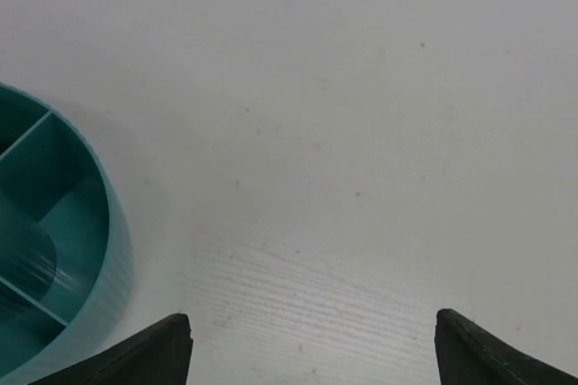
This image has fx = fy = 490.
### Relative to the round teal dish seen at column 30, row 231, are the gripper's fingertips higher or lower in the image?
lower

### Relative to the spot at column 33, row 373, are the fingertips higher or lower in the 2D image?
higher

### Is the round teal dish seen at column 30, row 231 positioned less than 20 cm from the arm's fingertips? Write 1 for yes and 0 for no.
1

